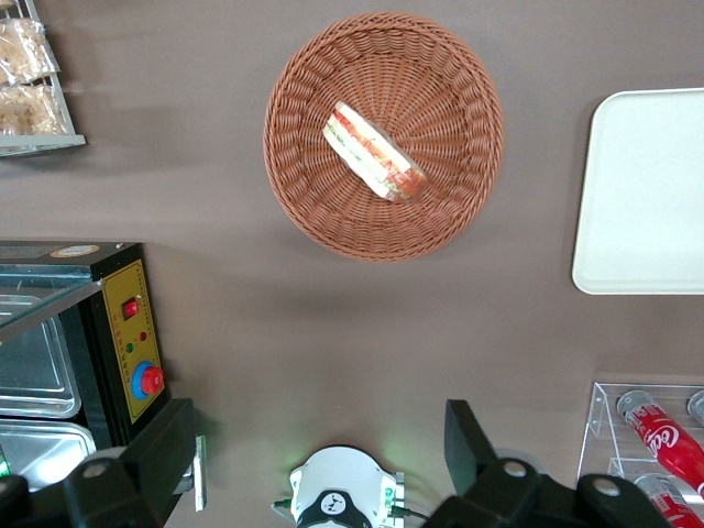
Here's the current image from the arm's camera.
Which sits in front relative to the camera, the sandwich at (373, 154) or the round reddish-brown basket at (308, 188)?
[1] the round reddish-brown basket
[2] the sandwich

2

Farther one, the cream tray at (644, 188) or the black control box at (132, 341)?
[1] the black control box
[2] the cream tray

1

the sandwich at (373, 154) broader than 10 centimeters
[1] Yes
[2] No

2

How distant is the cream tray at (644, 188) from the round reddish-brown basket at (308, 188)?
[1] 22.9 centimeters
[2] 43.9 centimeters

2

